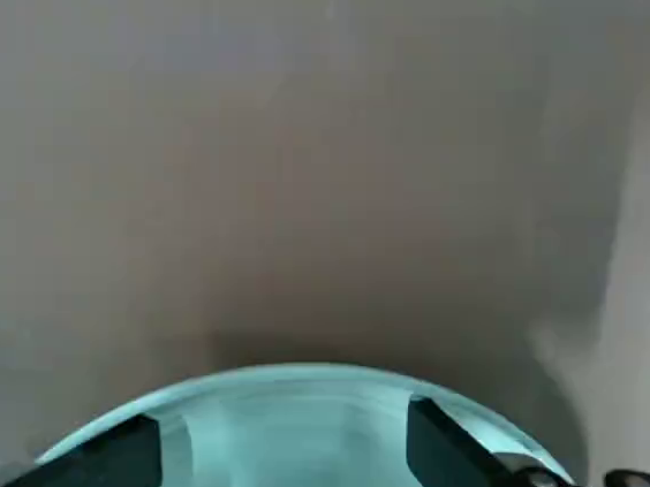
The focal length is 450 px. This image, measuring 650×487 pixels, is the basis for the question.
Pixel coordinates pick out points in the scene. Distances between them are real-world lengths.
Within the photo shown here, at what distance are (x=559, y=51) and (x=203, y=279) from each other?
11.6 cm

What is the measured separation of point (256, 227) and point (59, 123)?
0.056 metres

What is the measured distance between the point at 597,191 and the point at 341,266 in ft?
0.260

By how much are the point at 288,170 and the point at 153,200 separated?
37 millimetres

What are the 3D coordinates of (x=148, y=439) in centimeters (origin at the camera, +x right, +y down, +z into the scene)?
(-5.1, 5.7, 12.7)

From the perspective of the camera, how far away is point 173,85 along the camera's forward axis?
11.1 cm

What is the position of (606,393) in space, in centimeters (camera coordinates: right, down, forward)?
(10.0, 5.3, 16.0)

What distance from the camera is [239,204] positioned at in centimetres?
12.3

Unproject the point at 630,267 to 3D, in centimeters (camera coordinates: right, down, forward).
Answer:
(9.8, 0.8, 14.4)

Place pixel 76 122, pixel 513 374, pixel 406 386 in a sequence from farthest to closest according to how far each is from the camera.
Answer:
pixel 513 374 → pixel 406 386 → pixel 76 122

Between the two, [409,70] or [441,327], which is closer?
[409,70]

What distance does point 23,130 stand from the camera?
109mm

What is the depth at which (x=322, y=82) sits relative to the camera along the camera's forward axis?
0.115 m

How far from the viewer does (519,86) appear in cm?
12.2

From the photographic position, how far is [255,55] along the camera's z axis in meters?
0.111

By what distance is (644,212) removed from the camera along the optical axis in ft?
0.454

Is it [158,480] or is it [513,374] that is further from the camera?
[513,374]

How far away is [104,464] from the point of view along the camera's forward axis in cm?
10.7

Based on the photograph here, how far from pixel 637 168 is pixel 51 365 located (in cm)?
18.4

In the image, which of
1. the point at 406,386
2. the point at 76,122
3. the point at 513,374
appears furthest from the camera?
the point at 513,374

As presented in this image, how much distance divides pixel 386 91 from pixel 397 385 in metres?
0.086

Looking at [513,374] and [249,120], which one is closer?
[249,120]

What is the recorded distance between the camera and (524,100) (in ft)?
0.403
